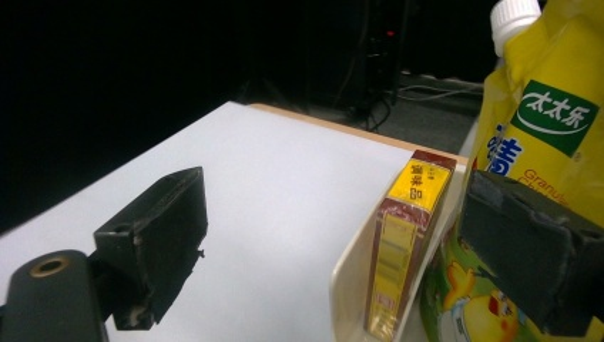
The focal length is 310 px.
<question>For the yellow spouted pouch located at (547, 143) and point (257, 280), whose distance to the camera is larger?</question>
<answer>Point (257, 280).</answer>
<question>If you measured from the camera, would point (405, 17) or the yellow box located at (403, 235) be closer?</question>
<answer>The yellow box located at (403, 235).</answer>
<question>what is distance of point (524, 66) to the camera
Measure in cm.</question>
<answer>~13.5 cm.</answer>
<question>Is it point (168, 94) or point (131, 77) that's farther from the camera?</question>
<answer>Point (168, 94).</answer>
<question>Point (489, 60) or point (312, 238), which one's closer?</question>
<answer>Point (312, 238).</answer>
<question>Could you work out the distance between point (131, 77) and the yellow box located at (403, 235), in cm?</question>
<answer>~102.4 cm.</answer>
